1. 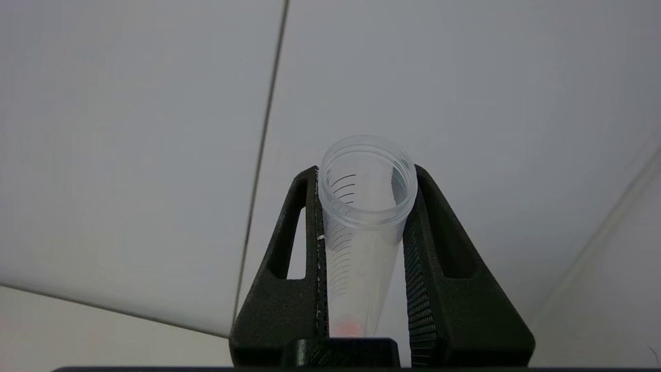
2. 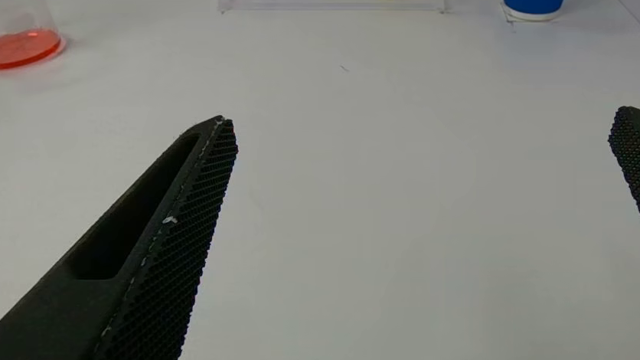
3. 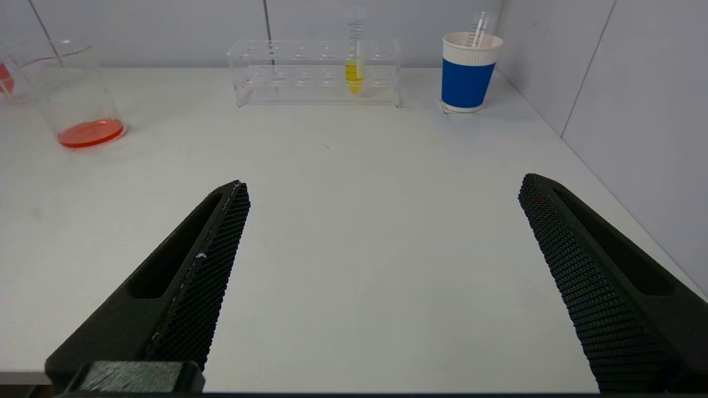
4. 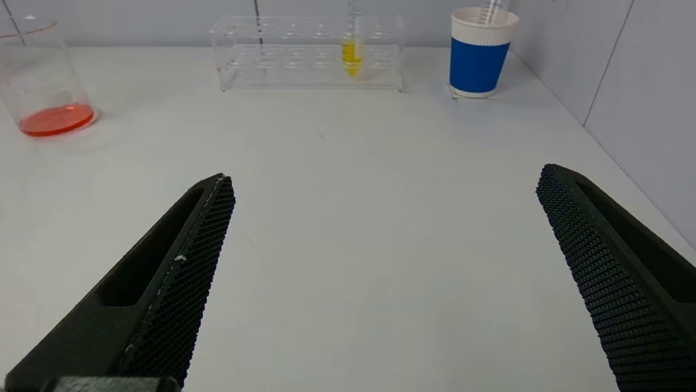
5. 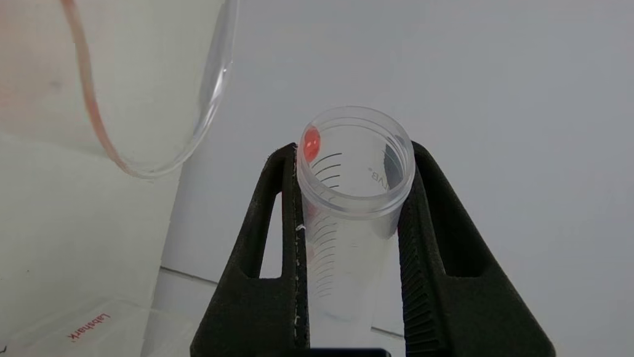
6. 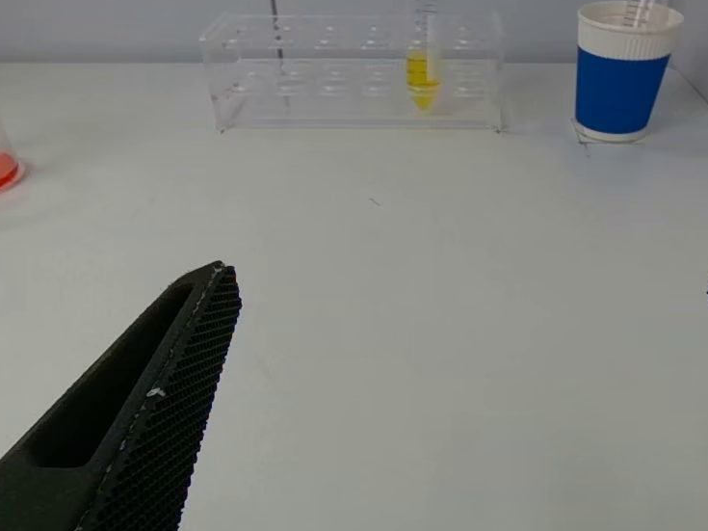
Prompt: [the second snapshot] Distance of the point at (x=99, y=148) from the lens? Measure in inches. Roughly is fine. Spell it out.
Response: Fourteen inches

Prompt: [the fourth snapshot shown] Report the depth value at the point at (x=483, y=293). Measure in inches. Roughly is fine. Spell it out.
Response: Eleven inches

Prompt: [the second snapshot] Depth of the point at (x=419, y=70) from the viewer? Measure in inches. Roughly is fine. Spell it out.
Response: Sixteen inches

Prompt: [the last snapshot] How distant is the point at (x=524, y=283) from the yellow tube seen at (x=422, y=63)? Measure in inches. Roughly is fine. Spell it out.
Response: Nine inches

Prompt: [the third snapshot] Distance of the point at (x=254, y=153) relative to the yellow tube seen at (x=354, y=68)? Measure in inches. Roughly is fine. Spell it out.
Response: Eight inches

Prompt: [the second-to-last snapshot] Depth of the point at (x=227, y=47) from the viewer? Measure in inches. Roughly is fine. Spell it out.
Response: Fifteen inches

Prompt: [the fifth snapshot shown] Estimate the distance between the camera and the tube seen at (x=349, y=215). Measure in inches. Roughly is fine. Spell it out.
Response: Five inches

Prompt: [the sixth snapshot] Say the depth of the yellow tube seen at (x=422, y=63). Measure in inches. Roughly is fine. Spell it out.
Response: Twenty inches

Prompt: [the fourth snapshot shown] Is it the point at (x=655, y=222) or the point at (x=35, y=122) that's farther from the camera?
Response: The point at (x=35, y=122)

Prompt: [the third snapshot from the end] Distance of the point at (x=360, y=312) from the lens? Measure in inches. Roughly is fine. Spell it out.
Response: Ten inches

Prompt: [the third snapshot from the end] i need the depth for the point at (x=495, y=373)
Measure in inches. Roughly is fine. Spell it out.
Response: Nine inches

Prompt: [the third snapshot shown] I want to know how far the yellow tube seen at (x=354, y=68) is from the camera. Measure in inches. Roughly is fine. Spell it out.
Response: Twenty inches

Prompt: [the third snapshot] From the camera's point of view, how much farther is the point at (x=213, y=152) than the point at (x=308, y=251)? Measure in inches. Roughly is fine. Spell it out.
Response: Five inches

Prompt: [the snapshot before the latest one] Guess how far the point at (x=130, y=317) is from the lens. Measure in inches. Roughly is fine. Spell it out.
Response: Eleven inches

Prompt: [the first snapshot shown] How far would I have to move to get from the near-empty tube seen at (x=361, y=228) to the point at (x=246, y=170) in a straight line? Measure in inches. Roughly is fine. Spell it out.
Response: Ten inches

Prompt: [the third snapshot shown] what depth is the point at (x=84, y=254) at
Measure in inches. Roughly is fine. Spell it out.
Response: Twelve inches

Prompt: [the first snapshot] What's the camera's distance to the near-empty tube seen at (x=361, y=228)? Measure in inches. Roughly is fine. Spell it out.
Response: Five inches

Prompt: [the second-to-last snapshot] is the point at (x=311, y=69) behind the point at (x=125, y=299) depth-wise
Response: Yes

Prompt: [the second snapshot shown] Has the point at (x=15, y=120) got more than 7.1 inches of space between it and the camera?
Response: Yes

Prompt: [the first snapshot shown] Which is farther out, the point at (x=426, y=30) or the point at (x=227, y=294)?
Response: The point at (x=227, y=294)

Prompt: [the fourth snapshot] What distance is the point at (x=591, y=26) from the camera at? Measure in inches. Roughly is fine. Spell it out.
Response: Seventeen inches

